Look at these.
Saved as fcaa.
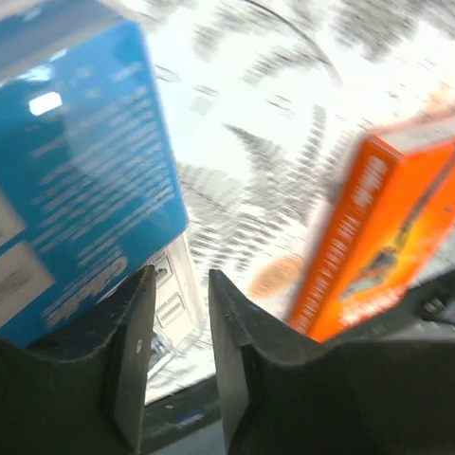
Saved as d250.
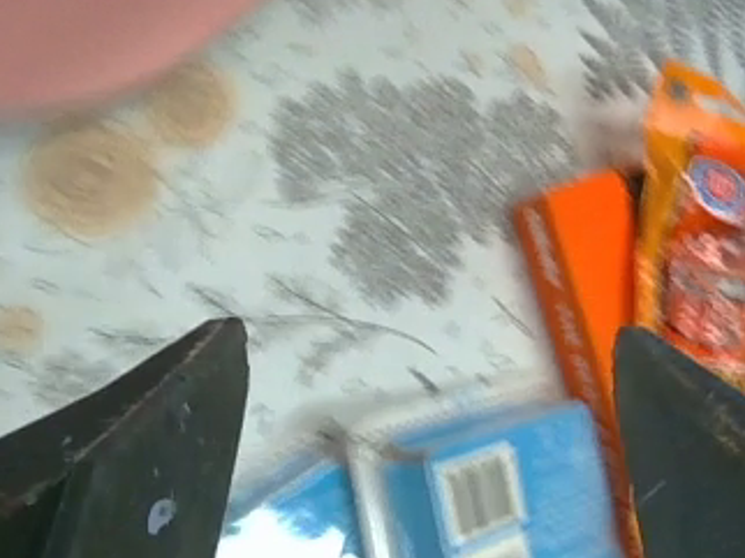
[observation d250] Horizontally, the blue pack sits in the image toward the right.
